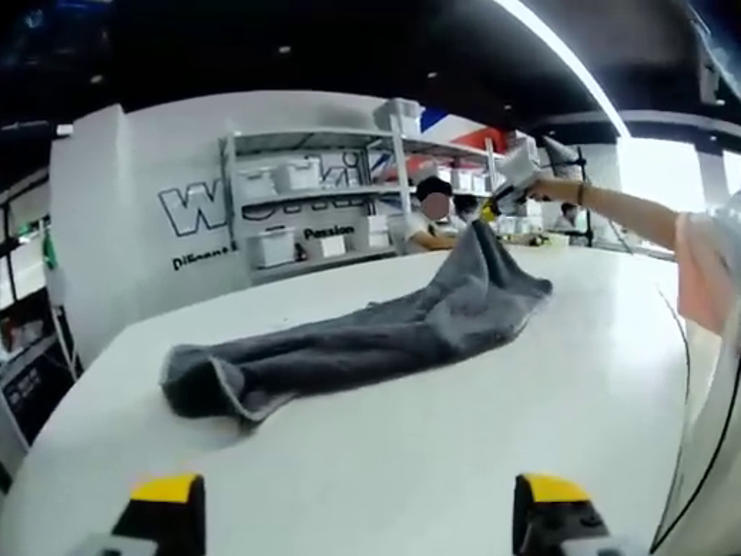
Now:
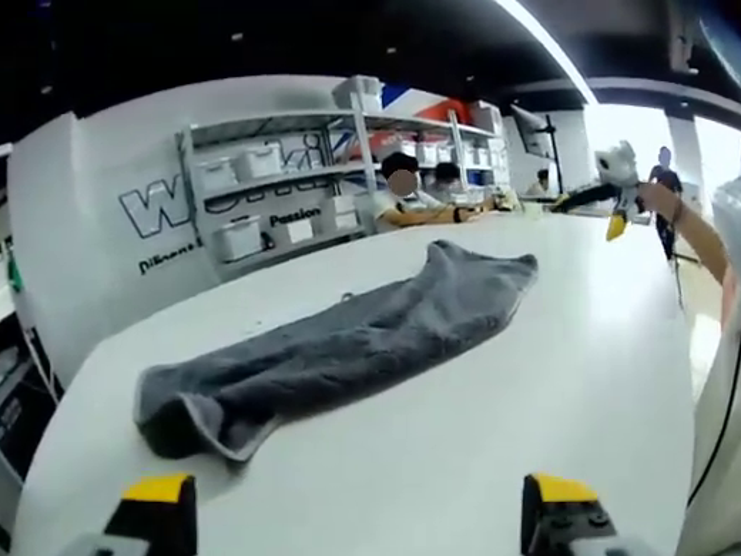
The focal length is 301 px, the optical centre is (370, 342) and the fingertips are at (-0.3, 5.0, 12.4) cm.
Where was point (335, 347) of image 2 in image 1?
[353, 338]
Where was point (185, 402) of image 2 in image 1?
[214, 364]
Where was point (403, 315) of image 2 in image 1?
[420, 315]
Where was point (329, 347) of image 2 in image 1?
[347, 338]
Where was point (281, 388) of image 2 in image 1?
[299, 368]
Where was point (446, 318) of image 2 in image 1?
[460, 324]
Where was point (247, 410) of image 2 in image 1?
[266, 381]
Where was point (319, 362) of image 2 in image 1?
[337, 351]
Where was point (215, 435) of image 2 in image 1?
[236, 394]
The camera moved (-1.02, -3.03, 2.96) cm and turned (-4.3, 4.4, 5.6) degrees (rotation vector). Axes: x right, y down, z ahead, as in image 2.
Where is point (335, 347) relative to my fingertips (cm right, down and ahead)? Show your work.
Same point in image 1: (353, 338)
Lens distortion: small
With the camera's turn undone = (353, 338) rotated by (4.3, -4.4, -5.6) degrees = (328, 318)
Disparity in y = 318 - 347 = -29 px
Pixels from centre = 318 - 342 = -24 px
Depth = (focal length · move down - pixels from centre · move ahead) / disparity = (301 · (-3.03) - (-24) · 2.96) / (-29) = (-912.03 - (-71.04)) / (-29) = -840.99 / (-29) = 29.0 cm
Right of the camera = (x - centre x) · depth / focal length = (335 - 370) · 29.0 / 301 = -3.4 cm
Down from the camera = (y - centre y) · depth / focal length = (347 - 342) · 29.0 / 301 = 0.5 cm
From the fingertips = (right, down, depth) - fingertips = (-3.4, 0.5, 29.0) - (-0.3, 5.0, 12.4) = (-3.1, -4.5, 16.6) cm
Between the fingers? no
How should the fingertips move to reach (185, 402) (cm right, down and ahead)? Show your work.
Same point in image 1: (214, 364)
Lens distortion: too large to triangulate
Depth ≈ 18.5 cm
Right of the camera ≈ -13.4 cm
Down from the camera ≈ 4.3 cm
From the fingertips = (right, down, depth) - fingertips = (-13.4, 4.3, 18.5) - (-0.3, 5.0, 12.4) = (-13.1, -0.7, 6.1) cm
Between the fingers? no
